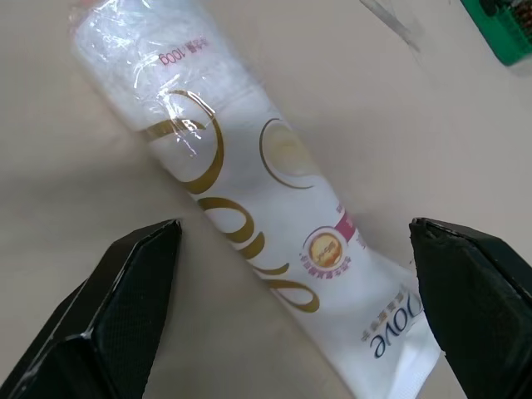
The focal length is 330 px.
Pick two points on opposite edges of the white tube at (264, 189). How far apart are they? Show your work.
Real size ≈ 3.9 cm
Edge pixels: (217, 227), (309, 154)
Size in the image = √((309 - 217)² + (227 - 154)²) = 117 px
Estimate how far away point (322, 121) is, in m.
0.148
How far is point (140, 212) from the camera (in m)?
0.099
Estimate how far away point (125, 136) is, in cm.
10.4
